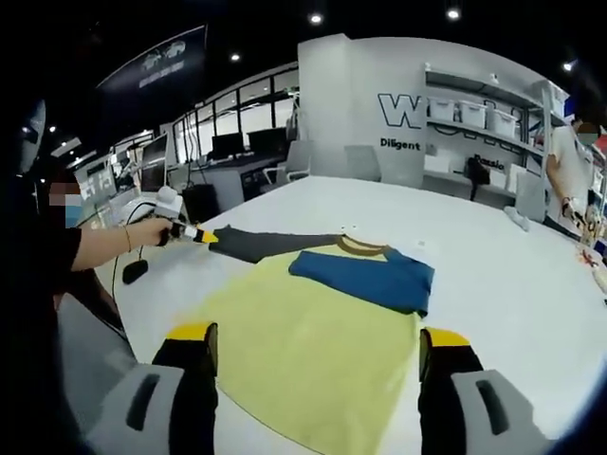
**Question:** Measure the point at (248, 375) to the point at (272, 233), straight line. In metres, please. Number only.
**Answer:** 0.39

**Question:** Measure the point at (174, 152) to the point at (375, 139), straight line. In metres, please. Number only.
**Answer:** 6.16

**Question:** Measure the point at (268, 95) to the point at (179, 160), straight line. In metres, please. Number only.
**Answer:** 4.05

